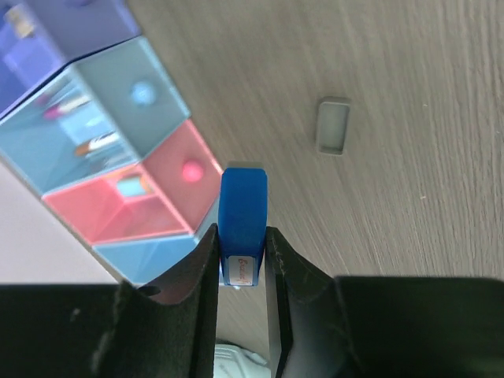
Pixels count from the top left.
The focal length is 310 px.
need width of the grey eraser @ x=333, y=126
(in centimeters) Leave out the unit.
2.3
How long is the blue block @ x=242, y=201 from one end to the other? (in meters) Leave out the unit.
0.057
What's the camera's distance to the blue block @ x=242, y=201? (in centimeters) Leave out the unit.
13.0
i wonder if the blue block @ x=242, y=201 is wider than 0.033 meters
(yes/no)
no
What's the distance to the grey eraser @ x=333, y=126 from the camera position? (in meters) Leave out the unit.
0.238
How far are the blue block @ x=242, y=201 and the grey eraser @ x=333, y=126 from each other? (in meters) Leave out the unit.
0.138
